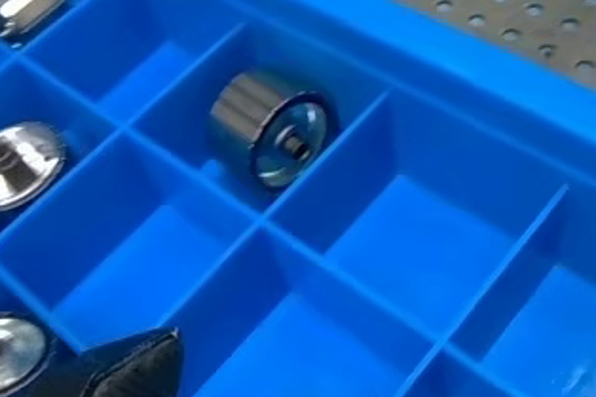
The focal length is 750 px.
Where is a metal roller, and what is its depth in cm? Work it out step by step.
Location: (270, 122)
Edges: (228, 165), (306, 87)
Size in pixels = √((306 - 228)² + (165 - 87)²) = 110 px
True size ≈ 3.2 cm
Distance from the camera = focal length × true size / size in pixels = 750 × 3.2 / 110 = 21.8 cm
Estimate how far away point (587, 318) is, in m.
0.195
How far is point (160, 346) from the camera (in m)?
0.095
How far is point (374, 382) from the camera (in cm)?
19.8
